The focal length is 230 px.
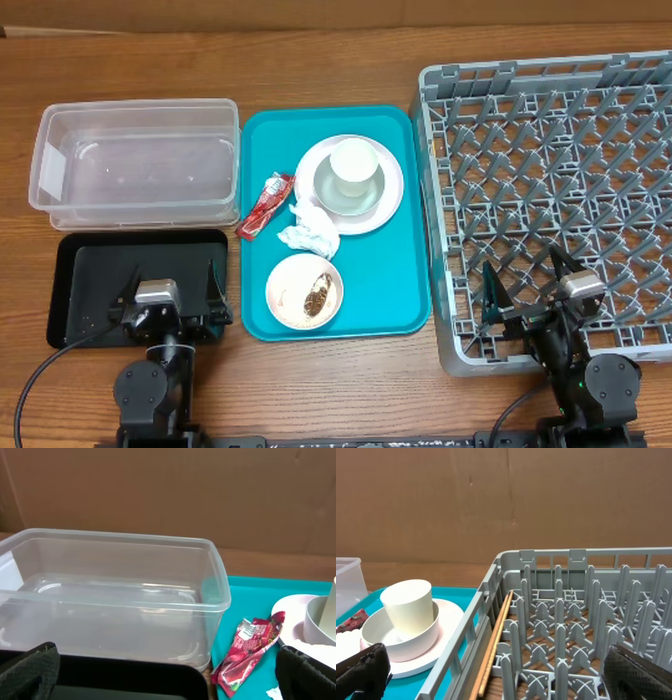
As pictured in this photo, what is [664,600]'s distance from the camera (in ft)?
1.33

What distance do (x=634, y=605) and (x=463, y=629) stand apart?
0.25m

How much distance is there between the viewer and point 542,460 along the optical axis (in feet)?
1.69

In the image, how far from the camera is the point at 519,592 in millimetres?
474

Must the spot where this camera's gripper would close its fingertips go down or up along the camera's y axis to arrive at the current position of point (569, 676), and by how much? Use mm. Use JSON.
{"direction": "down", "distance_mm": 86}

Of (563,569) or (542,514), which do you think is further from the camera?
(542,514)

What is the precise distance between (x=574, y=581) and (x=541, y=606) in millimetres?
103

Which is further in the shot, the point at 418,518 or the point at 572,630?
the point at 418,518

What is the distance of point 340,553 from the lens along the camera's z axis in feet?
2.64

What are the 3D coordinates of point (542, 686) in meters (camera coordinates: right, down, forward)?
(0.043, 0.125, 0.255)

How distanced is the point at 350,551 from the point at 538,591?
2.325 ft

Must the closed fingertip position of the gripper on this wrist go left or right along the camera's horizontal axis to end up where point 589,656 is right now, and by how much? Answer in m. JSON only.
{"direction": "right", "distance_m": 0.119}

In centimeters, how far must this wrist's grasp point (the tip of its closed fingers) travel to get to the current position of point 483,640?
22.3

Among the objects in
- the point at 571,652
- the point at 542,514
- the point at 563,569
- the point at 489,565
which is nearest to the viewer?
the point at 571,652

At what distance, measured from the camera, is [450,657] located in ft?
0.71

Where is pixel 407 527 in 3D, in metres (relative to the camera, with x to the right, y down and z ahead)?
(-0.294, -0.142, 0.681)

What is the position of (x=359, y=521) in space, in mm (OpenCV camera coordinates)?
(-470, -172, 717)

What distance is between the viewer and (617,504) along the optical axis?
520mm

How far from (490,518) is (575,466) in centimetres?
23.8

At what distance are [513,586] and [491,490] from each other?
10.33 inches

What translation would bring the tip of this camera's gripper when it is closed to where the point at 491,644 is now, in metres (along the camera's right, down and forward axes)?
(-0.015, 0.067, 0.231)

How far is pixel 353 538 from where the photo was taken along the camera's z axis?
755 mm

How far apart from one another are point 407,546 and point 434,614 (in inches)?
16.46

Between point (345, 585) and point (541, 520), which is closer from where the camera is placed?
point (345, 585)

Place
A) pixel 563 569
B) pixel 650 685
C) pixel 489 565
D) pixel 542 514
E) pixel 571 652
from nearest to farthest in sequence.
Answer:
pixel 650 685 < pixel 571 652 < pixel 563 569 < pixel 542 514 < pixel 489 565

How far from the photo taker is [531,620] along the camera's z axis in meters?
0.39

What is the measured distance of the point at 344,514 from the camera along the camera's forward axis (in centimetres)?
72.0
